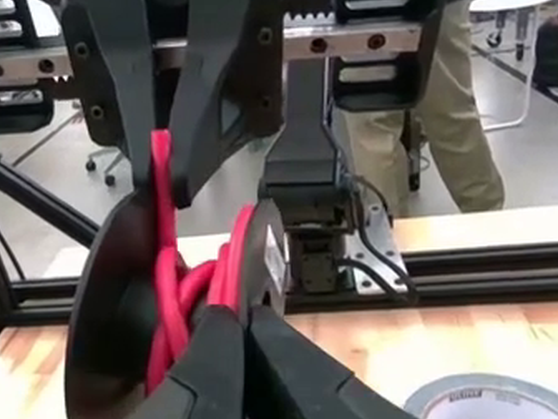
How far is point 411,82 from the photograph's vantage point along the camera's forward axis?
8.83 inches

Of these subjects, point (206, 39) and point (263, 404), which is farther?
point (206, 39)

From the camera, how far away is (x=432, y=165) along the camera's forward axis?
2.903 meters

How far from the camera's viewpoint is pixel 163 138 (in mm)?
142

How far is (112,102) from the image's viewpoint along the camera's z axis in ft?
0.625

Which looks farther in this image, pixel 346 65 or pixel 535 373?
pixel 535 373

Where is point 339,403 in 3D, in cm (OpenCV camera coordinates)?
(0.7, 2.4, 6.7)

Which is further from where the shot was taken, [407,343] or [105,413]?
[407,343]

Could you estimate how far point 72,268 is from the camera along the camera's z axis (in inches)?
26.35

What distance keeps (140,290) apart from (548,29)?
402.1 cm

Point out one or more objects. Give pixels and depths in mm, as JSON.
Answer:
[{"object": "red turns", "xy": [190, 285], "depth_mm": 118}]

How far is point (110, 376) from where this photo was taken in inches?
4.37

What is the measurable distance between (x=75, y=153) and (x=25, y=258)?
1521 mm

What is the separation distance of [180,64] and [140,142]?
0.056m

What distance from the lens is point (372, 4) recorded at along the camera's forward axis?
0.671ft

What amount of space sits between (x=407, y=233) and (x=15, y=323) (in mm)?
472

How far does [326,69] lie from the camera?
1.639 feet

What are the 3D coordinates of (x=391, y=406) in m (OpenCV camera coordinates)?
(0.014, 0.024, 0.068)
